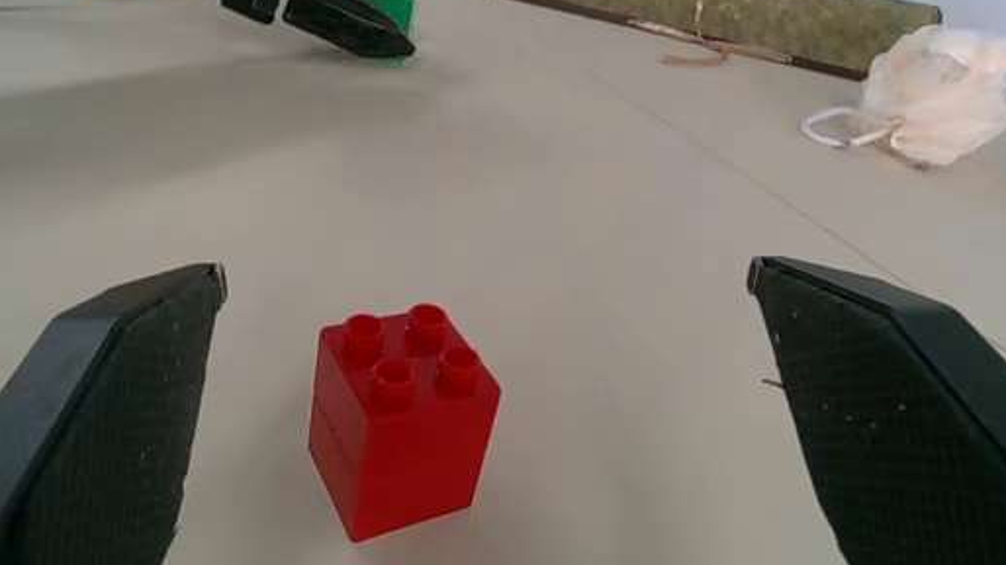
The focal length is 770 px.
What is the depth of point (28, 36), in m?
0.39
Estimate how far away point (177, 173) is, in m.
0.30
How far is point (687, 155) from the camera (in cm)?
41.1
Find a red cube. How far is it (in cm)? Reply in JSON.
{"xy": [404, 405], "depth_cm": 15.7}
